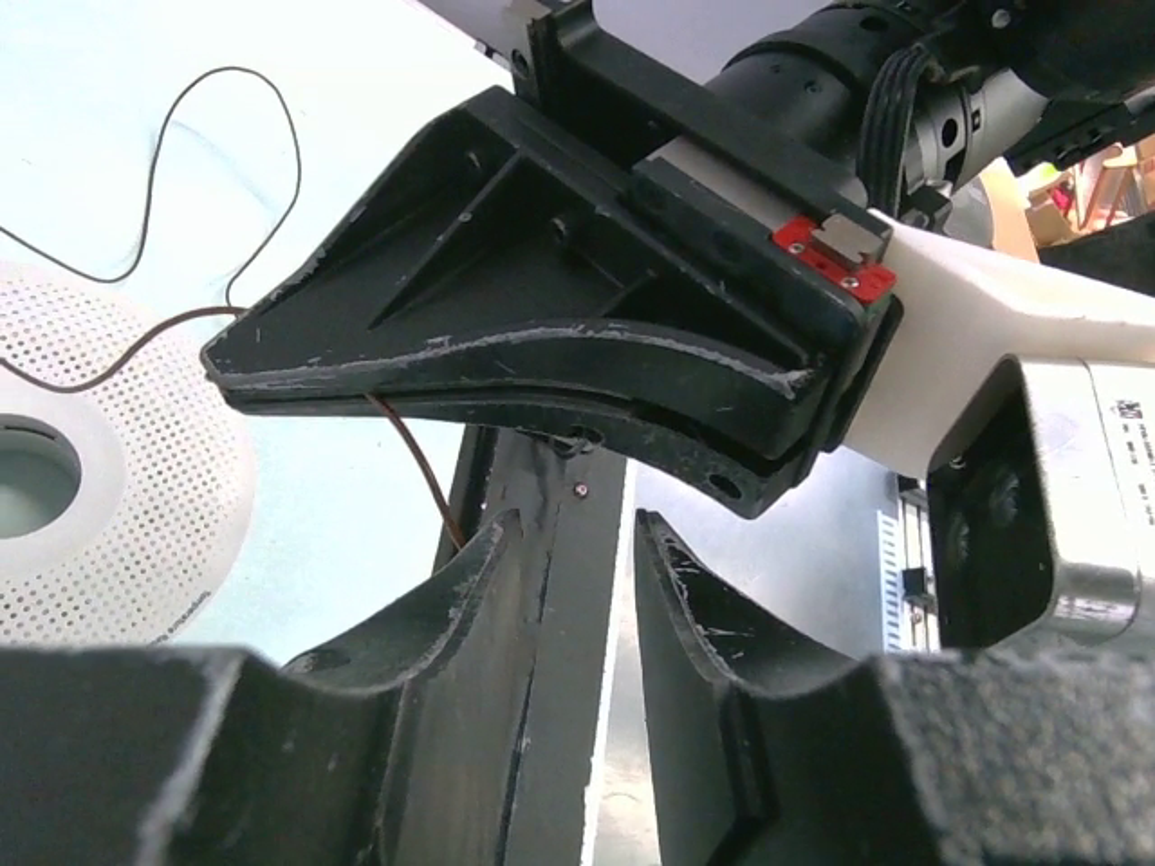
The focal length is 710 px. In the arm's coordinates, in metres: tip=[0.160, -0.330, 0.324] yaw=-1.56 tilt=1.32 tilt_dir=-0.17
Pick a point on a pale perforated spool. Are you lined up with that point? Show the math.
Pale perforated spool: pixel (121, 572)
Spot straight below the gripper: (264, 637)
Gap right in the picture ≈ -0.075 m
Gap up in the picture ≈ 0.019 m
Picture right, in the arm's axes = (cos(yaw), sin(yaw)) = (cos(-1.56), sin(-1.56)) = (0.011, -1.000)
Picture up, in the arm's axes = (-sin(yaw), cos(yaw)) = (1.000, 0.011)
Move = gap right · picture right + gap up · picture up = -0.075 · (0.011, -1.000) + 0.019 · (1.000, 0.011) = (0.018, 0.075) m
Goal = tip + move = (0.160, -0.330) + (0.018, 0.075) = (0.178, -0.255) m
Length of the move = √(0.018² + 0.075²) = 0.077 m
Lined up (within 0.02 m)? 0.077 ≥ 0.02, so no
